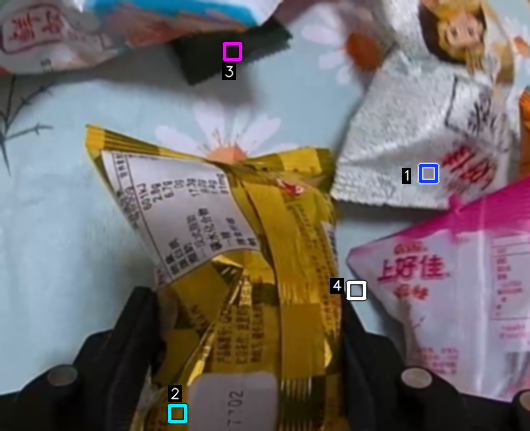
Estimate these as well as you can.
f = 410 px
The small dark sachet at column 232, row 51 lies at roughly 17 centimetres from the camera.
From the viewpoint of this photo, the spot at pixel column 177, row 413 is 9 centimetres away.
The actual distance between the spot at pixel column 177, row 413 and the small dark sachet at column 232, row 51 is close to 15 centimetres.
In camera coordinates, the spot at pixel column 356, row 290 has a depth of 17 centimetres.
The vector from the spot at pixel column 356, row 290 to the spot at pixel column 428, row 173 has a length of 6 centimetres.
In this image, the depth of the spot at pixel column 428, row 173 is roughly 14 centimetres.
